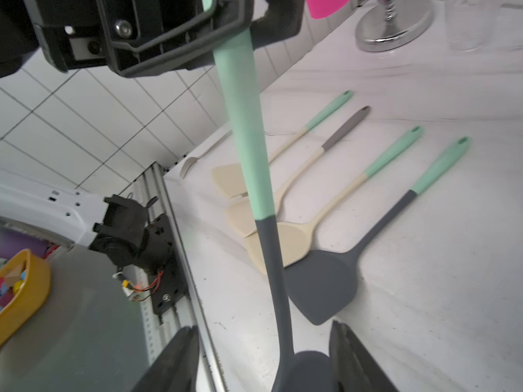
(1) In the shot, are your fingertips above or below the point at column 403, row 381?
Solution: above
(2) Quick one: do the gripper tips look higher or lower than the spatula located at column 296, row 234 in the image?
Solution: lower
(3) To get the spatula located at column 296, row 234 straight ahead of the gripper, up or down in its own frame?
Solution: down
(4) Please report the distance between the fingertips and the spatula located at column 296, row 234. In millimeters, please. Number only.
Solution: 304
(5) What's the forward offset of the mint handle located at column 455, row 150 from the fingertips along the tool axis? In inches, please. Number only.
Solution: 11.1
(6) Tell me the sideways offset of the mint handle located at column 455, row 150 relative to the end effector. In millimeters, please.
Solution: right: 264
